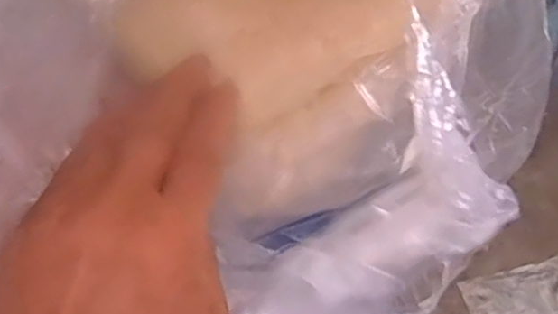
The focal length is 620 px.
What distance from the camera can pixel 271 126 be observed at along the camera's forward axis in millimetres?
265

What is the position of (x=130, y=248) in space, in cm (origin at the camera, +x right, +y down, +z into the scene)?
(-4.7, 2.9, 19.7)

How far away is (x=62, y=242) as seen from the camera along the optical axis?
20.6 cm

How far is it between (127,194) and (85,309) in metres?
0.039

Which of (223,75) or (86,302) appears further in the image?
(223,75)

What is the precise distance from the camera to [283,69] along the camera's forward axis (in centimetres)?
27.1

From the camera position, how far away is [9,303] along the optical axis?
211 millimetres

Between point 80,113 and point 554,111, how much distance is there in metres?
1.765

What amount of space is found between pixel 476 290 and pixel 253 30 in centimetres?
143.4

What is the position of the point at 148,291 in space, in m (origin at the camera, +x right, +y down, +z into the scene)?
(-0.042, 0.044, 0.199)

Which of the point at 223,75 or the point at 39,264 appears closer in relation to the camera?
the point at 39,264

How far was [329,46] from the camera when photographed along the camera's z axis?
28.0 centimetres

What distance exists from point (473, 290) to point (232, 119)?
4.746ft

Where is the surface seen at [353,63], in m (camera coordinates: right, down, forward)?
(0.034, -0.042, 0.283)

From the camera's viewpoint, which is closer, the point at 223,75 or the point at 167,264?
the point at 167,264

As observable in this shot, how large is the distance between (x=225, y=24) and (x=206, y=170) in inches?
3.24

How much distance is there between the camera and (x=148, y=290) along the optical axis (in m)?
0.199

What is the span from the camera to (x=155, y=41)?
283 millimetres

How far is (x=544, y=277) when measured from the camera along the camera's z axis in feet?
5.121

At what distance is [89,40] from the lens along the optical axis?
0.263m
